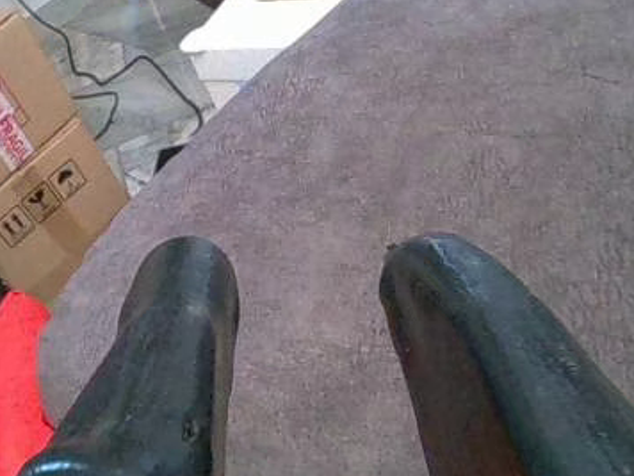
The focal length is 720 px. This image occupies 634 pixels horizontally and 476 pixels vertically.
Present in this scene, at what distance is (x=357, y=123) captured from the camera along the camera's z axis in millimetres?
302

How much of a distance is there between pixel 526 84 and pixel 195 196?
0.144 meters

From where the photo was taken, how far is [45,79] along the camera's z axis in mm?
957

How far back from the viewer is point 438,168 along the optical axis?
0.283 metres

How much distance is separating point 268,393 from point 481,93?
5.94 inches

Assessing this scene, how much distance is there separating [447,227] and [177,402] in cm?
21.5

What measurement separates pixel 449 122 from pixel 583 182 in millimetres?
54

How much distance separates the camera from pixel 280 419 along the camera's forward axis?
24.2cm

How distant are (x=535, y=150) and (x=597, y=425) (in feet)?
0.770

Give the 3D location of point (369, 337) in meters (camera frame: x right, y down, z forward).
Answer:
(0.017, 0.034, 0.250)

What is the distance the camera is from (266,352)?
0.252 metres

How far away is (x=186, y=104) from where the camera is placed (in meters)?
1.371

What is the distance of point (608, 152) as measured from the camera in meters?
0.288

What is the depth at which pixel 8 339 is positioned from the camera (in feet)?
1.186

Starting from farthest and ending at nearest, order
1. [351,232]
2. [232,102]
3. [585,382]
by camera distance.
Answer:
[232,102], [351,232], [585,382]

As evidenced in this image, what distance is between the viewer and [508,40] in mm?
322

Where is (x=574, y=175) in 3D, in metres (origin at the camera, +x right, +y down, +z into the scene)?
(0.095, -0.023, 0.282)

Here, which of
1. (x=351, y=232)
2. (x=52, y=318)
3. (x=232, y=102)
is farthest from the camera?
(x=232, y=102)

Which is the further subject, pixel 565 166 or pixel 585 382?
pixel 565 166

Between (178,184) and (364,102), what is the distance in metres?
0.089

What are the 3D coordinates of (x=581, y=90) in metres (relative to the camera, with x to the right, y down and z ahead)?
(0.105, -0.060, 0.303)

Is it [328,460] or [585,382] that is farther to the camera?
[328,460]

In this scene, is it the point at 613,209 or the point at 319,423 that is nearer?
the point at 319,423
